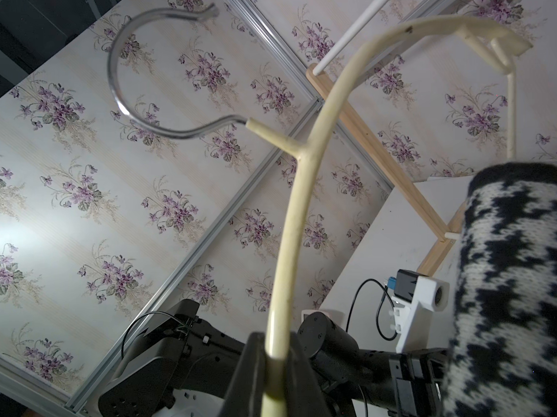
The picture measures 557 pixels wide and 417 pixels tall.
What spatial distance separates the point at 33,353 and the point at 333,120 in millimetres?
806

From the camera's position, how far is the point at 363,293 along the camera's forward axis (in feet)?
2.153

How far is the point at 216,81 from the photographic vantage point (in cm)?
70.7

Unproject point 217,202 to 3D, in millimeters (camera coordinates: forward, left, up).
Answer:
(709, 179, 17)

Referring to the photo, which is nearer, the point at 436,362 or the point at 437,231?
the point at 436,362

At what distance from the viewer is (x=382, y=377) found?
28.9 cm

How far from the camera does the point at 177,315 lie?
0.314 metres

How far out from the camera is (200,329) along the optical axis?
307 mm

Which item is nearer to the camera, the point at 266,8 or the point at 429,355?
the point at 429,355

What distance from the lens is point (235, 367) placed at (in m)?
0.295

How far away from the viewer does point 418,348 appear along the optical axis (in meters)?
0.288

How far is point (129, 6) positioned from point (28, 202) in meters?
0.525

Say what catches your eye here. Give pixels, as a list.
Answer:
- hanger (297, 222)

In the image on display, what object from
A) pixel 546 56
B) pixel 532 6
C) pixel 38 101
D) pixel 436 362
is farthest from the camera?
pixel 38 101

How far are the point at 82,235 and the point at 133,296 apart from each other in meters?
0.189

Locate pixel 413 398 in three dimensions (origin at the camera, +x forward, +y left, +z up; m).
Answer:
(0.244, -0.129, -0.171)

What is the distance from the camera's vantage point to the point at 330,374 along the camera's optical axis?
0.303 meters

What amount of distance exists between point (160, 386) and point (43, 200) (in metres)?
0.550
